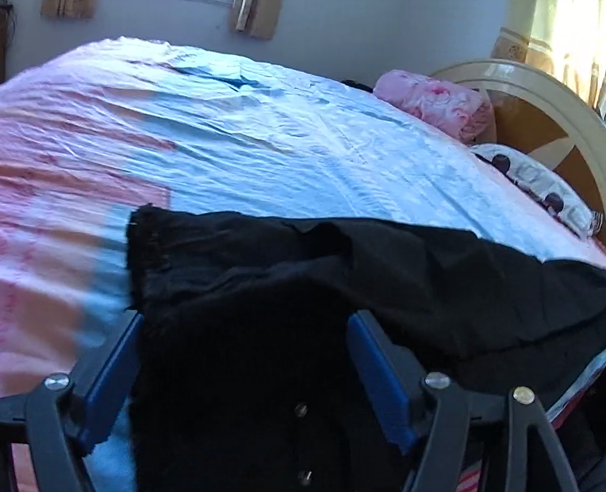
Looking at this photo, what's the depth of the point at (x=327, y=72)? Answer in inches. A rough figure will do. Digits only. 90
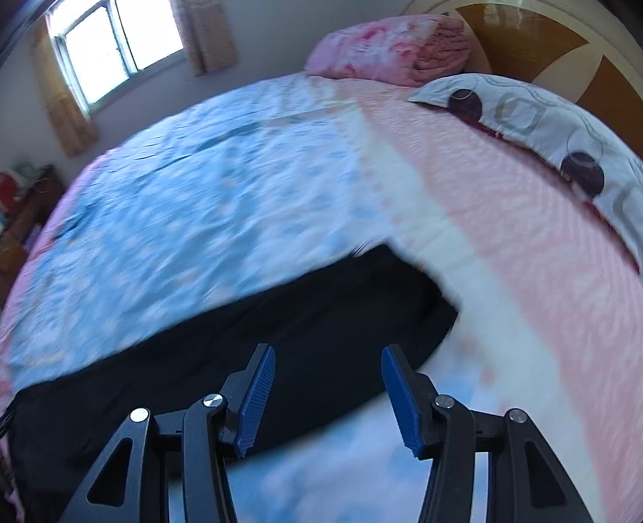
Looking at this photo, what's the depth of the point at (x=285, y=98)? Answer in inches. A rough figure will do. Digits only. 26
